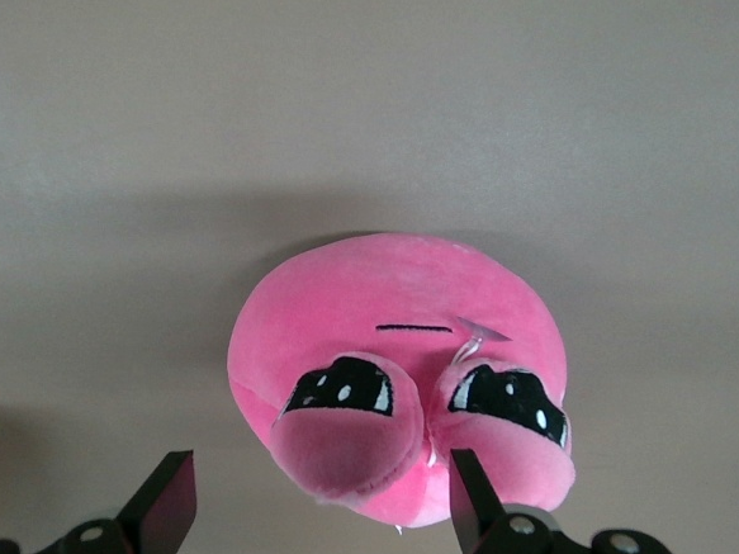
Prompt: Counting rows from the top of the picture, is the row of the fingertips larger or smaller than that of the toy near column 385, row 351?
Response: Larger.

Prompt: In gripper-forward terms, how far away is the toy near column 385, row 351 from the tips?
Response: Approximately 46 mm.

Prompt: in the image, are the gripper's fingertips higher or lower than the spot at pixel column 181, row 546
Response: Higher.

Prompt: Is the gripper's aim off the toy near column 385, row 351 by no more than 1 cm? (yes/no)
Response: No.

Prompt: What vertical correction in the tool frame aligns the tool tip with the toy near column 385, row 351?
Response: Up: 26 mm.

